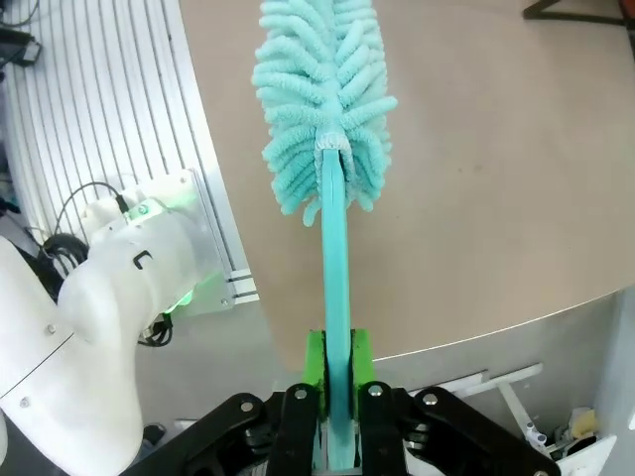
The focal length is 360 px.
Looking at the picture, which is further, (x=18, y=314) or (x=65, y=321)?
(x=65, y=321)

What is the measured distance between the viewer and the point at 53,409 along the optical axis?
23.0 cm

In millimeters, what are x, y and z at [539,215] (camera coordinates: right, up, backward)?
(273, 38, -365)

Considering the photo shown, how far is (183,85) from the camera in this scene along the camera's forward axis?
0.49 meters

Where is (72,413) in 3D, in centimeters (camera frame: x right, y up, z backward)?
(-20.0, -14.1, -24.1)

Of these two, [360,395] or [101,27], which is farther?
[101,27]

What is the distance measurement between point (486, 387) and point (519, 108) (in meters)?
1.41

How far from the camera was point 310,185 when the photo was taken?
15.6 centimetres

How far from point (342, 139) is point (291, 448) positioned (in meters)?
0.11

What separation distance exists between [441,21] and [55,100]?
2.074 feet

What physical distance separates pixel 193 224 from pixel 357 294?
280 millimetres

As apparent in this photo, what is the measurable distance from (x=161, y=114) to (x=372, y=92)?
1.557 feet

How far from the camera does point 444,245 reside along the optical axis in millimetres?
399

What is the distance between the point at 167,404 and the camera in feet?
4.86

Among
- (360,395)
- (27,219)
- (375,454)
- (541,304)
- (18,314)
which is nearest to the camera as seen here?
(375,454)

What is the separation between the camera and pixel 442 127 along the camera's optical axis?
1.171 ft

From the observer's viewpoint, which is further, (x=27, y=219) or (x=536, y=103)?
(x=27, y=219)

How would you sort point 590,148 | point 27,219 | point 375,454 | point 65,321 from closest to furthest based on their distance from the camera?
point 375,454 → point 65,321 → point 590,148 → point 27,219

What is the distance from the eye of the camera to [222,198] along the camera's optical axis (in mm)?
546

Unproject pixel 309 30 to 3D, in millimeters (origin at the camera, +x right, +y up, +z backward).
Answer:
(1, 91, -133)

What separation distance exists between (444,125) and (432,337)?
0.26m

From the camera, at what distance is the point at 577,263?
0.37m

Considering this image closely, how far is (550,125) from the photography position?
330 mm
